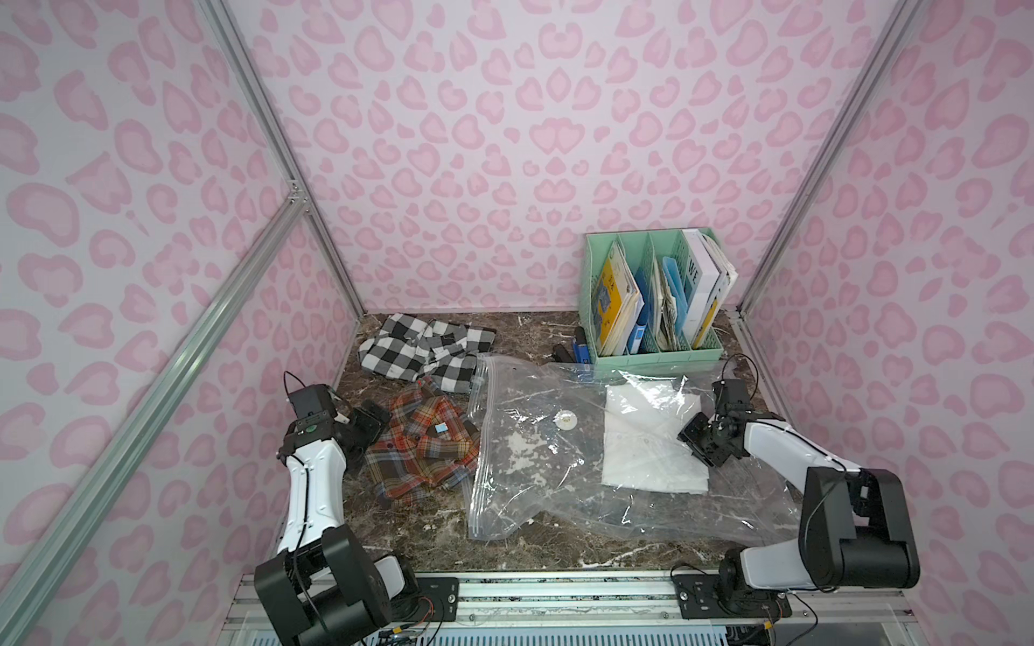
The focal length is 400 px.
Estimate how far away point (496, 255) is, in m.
1.13
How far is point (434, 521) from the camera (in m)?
0.85
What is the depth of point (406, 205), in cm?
101.1
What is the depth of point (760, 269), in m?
1.15
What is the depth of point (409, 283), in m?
1.20
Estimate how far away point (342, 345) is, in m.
1.20
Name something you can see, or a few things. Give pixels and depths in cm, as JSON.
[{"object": "yellow book", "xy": [618, 301], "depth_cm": 95.6}, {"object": "blue folder", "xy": [674, 283], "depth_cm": 94.6}, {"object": "green desk file organizer", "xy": [644, 297], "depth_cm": 90.3}, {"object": "white book", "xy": [701, 305], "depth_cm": 101.1}]
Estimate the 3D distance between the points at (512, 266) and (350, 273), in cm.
46.8
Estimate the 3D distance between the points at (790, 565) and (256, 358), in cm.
100.3
